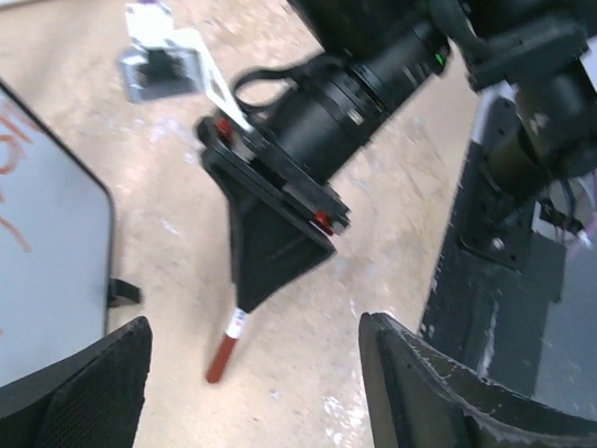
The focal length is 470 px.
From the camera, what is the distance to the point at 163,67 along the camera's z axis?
0.24 meters

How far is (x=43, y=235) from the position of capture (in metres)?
0.28

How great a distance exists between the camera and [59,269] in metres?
0.29

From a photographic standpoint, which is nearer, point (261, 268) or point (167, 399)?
point (261, 268)

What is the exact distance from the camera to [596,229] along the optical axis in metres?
0.49

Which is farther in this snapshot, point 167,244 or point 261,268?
point 167,244

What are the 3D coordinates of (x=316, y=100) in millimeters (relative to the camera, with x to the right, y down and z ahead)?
(9, -68, 264)

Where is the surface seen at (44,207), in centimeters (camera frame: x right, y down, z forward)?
(-15.3, -1.0, 28.0)

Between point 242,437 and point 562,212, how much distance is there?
1.243ft

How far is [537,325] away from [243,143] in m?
0.34

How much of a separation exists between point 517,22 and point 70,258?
29.1 cm

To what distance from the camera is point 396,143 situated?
1.609 ft

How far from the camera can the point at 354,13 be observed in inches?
8.74

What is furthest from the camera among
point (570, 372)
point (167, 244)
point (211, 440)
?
point (570, 372)

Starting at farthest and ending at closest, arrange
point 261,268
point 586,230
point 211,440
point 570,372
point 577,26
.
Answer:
point 586,230 → point 570,372 → point 211,440 → point 261,268 → point 577,26

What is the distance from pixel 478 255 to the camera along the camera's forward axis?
449 mm

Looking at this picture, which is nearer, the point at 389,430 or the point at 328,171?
the point at 389,430

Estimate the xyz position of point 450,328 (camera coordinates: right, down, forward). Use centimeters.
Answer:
(13.4, 9.2, 41.5)

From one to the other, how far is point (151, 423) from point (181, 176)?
20.7 cm

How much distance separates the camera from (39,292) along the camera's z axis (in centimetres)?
26.3

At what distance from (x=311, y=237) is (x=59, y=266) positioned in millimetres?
158

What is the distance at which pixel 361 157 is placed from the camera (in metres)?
0.47

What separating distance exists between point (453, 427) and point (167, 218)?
36.2 cm
